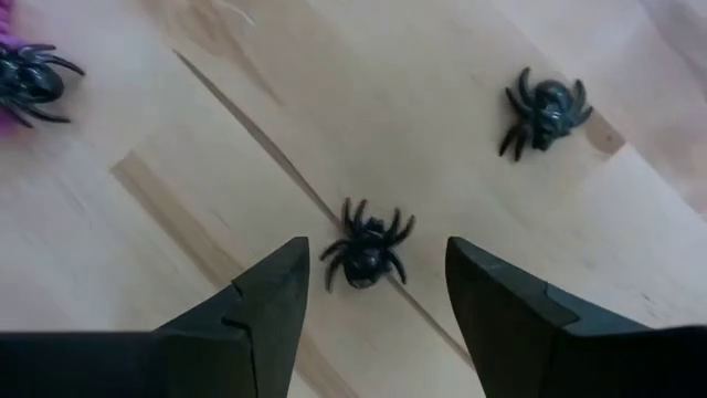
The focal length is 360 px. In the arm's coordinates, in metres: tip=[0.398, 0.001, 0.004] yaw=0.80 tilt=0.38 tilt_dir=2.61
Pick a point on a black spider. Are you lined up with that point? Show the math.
Black spider: pixel (367, 249)
Spot straight below the gripper: (384, 254)
Gap right in the image ≈ -0.005 m
Gap up in the image ≈ 0.002 m
Image right, in the arm's axes = (cos(yaw), sin(yaw)) = (cos(0.80), sin(0.80)) = (0.697, 0.717)
Image up, in the arm's axes = (-sin(yaw), cos(yaw)) = (-0.717, 0.697)
Move = gap right × image right + gap up × image up = -0.005 × (0.697, 0.717) + 0.002 × (-0.717, 0.697) = (-0.005, -0.002) m
New position = tip + move = (0.398, 0.001) + (-0.005, -0.002) = (0.393, -0.001) m
Length of the move = √((-0.005)² + (-0.002)²) = 0.005 m
Lined up (within 0.02 m)? 0.005 < 0.02, so yes
